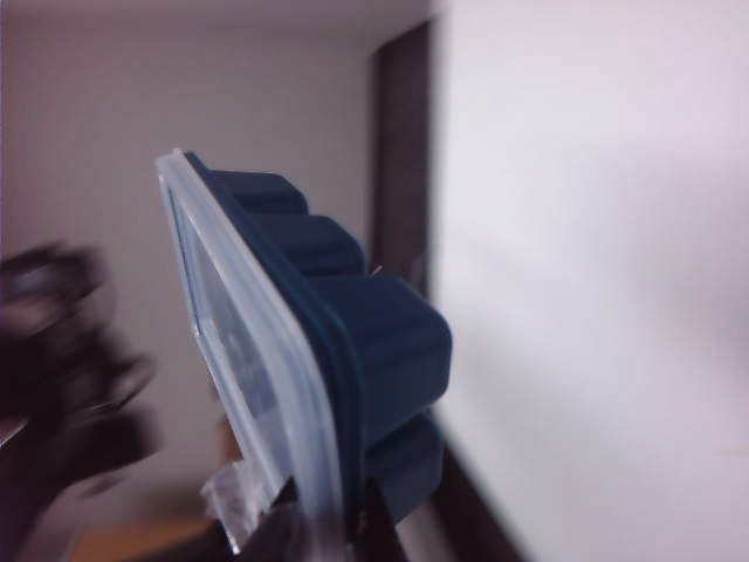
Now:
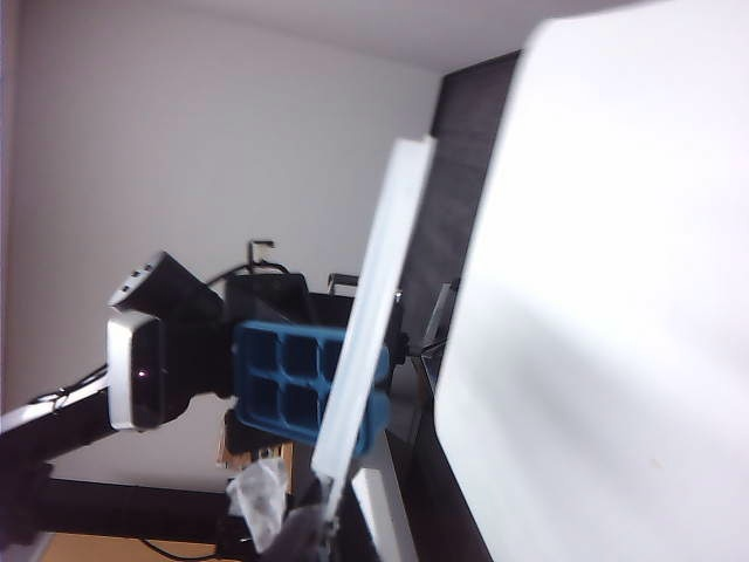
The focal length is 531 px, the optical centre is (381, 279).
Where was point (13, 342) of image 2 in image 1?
out of view
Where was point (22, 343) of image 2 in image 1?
out of view
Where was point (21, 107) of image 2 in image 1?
out of view
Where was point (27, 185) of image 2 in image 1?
out of view
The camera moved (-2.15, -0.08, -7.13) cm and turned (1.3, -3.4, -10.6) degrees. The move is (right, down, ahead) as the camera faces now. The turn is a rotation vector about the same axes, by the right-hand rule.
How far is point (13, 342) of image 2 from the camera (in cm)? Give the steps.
Same point in image 1: out of view, so can't triangulate
Depth by eye ≈ 284.9 cm
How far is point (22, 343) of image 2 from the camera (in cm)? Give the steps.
Same point in image 1: out of view, so can't triangulate
Depth by eye ≈ 284.9 cm
